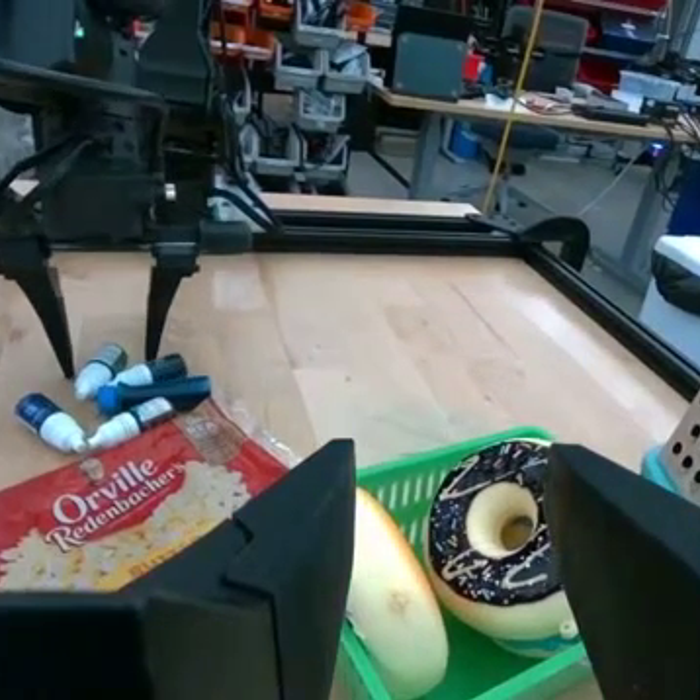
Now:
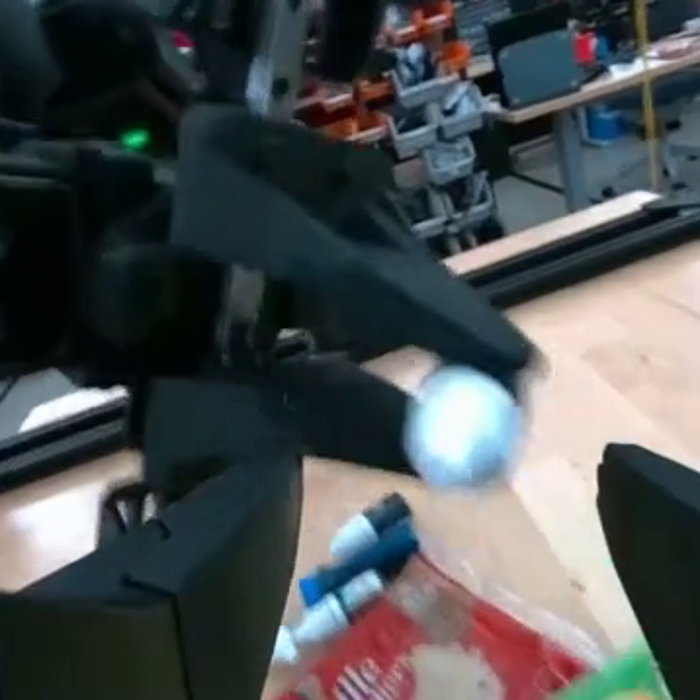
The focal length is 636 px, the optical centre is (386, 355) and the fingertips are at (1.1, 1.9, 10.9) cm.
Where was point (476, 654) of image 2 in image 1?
[237, 475]
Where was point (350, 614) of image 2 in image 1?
[142, 426]
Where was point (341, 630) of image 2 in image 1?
[130, 435]
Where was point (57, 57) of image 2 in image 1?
out of view
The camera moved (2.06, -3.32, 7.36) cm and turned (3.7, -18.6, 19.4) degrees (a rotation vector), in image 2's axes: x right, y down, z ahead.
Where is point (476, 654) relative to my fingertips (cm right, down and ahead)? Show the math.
Match in image 1: (237, 475)
Lens distortion: small
Corrected for the turn = (237, 475) rotated by (-3.7, 18.6, -19.4) degrees = (497, 524)
Disparity in y = 524 - 654 = -130 px
Pixels from centre = 524 - 355 = 169 px
Depth = (focal length * move down - pixels from centre * move ahead) / disparity = (636 * (-3.32) - 169 * 7.36) / (-130) = (-2111.52 - 1243.84) / (-130) = -3355.36 / (-130) = 25.8 cm
Right of the camera = (x - centre x) * depth / focal length = (476 - 386) * 25.8 / 636 = 3.7 cm
Down from the camera = (y - centre y) * depth / focal length = (654 - 355) * 25.8 / 636 = 12.1 cm
Offset = (right, down, depth) - fingertips = (3.7, 12.1, 25.8) - (1.1, 1.9, 10.9) = (2.6, 10.2, 14.9) cm
Between the fingers? no
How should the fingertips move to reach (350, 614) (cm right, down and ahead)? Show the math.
Match in image 1: (142, 426)
Lens distortion: small
Corrected for the turn = (142, 426) rotated by (-3.7, 18.6, -19.4) degrees = (396, 502)
Disparity in y = 502 - 614 = -112 px
Pixels from centre = 502 - 355 = 147 px
Depth = (focal length * move down - pixels from centre * move ahead) / disparity = (636 * (-3.32) - 147 * 7.36) / (-112) = (-2111.52 - 1081.92) / (-112) = -3193.44 / (-112) = 28.5 cm
Right of the camera = (x - centre x) * depth / focal length = (350 - 386) * 28.5 / 636 = -1.6 cm
Down from the camera = (y - centre y) * depth / focal length = (614 - 355) * 28.5 / 636 = 11.6 cm
Offset = (right, down, depth) - fingertips = (-1.6, 11.6, 28.5) - (1.1, 1.9, 10.9) = (-2.7, 9.7, 17.6) cm
Between the fingers? no
